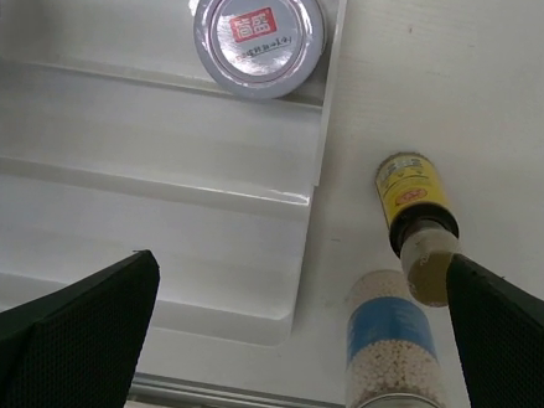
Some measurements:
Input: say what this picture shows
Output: A wrist or gripper camera view of a white tray and a few small containers on a pale surface, with open black gripper fingers at the edges.
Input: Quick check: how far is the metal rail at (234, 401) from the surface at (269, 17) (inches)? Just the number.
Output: 13.4
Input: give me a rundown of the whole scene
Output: A white ridged tray sits on the left of a pale surface, with a round silver-lidded container at its top end. To the right of the tray are a small bottle with a yellow label and a clear container of pale pellets with a blue band. Two dark gripper fingers come in from the lower corners.
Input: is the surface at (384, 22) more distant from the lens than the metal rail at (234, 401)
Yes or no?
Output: No
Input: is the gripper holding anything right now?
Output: No, the fingers are open with nothing gripped between them.
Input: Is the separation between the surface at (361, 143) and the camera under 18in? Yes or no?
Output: Yes
